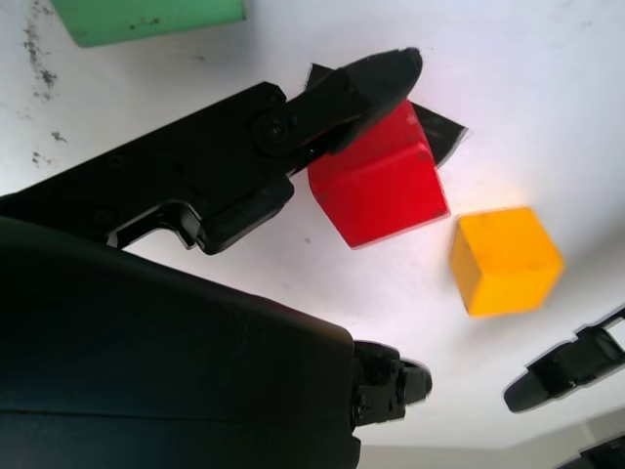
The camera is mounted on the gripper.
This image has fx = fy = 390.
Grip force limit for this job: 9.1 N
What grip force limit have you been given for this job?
9.1 N
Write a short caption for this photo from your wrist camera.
Black robot grippers work among colored blocks on a white surface.
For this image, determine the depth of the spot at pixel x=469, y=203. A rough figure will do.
0.24 meters
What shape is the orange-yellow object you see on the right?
It is shaped like a cube.
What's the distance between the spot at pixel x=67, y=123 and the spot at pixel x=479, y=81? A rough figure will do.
0.19 meters
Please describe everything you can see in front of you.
A black gripper reaches in from the left over a white surface, with a red block near its upper finger. An orange-yellow block sits to the right, part of a green object shows at the top left, and more black mechanical parts appear at the lower right. The white surface has some dark smudges on the left.
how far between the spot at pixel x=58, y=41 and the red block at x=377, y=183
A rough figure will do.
0.14 meters
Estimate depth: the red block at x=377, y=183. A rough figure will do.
0.15 meters
